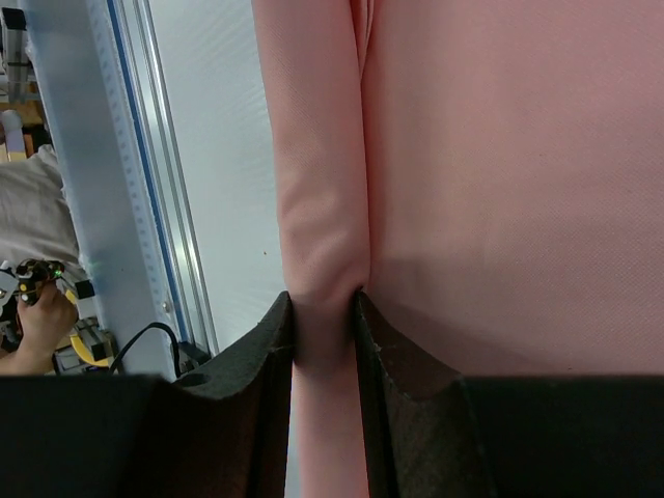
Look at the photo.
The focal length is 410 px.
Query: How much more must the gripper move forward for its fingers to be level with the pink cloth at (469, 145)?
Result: 0.8 cm
